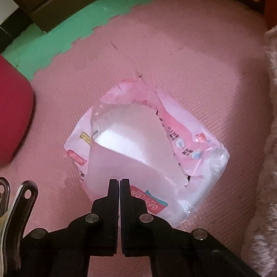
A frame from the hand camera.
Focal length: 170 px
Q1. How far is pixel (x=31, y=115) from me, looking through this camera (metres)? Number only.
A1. 0.278

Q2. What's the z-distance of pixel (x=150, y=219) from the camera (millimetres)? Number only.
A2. 78

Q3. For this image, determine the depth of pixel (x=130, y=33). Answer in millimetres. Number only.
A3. 275

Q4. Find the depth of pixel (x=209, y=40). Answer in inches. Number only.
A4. 8.6

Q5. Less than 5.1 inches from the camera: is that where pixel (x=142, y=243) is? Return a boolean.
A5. true

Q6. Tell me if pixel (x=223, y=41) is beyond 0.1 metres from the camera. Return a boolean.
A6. true

